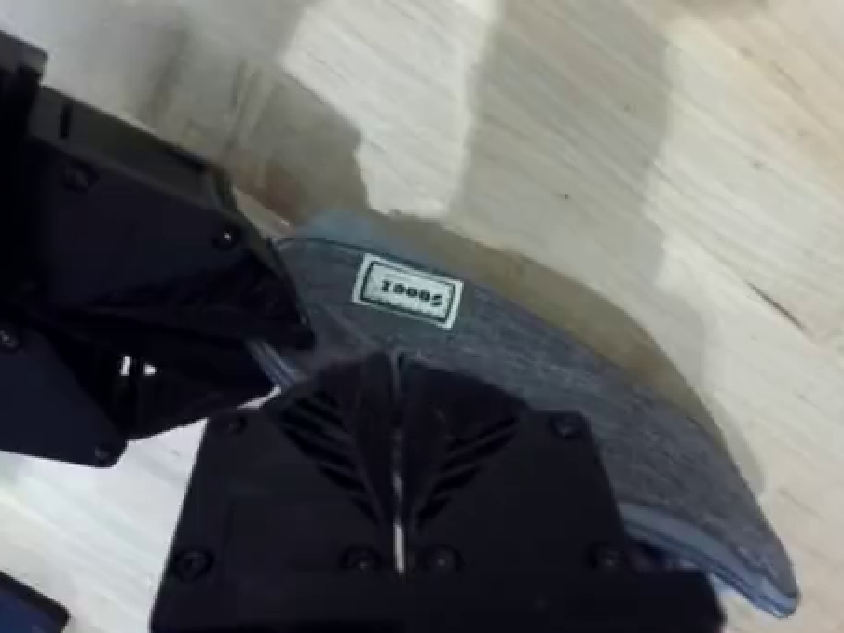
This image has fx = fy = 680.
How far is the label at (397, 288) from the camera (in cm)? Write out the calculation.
Real size ≈ 3.7 cm
Opposite edges: (357, 277), (459, 306)
Size in pixels = √((459 − 357)² + (306 − 277)²) = 106 px
Distance from the camera = focal length × real size ÷ size in pixels = 680 × 3.7 ÷ 106 = 23.7 cm
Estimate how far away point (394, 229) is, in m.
0.27
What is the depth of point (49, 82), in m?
0.27
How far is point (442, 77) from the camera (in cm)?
24.7
